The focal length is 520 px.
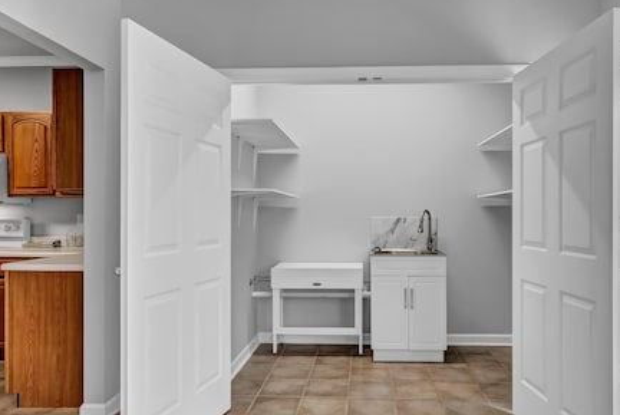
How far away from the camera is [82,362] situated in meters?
3.19

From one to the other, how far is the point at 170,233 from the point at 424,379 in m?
2.25

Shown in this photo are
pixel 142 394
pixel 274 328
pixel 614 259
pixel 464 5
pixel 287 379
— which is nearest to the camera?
pixel 614 259

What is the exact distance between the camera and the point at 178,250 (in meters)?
2.56

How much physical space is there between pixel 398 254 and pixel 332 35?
193 cm

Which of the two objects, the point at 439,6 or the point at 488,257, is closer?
the point at 439,6

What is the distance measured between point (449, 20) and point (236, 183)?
201 centimetres

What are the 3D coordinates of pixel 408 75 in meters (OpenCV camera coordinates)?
(0.59, -0.79, 3.12)

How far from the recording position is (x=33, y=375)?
3.24m

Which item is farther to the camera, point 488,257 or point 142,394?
point 488,257

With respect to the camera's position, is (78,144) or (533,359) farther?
(78,144)

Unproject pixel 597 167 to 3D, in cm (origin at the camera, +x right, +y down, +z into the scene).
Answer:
(116, -16, 204)

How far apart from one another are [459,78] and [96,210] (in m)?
2.27

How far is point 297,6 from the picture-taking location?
10.4ft

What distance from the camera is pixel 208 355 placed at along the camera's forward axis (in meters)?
2.88

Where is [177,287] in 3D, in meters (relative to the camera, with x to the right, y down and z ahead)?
(-0.64, 0.39, 2.55)

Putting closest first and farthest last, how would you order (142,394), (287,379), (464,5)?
(142,394)
(464,5)
(287,379)

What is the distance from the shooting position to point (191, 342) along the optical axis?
270 cm

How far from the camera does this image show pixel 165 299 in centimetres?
247

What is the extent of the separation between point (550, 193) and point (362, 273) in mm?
2221

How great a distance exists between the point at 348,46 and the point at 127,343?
2.05 metres

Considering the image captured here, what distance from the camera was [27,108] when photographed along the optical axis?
4862mm

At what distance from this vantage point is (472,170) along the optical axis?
15.5 ft
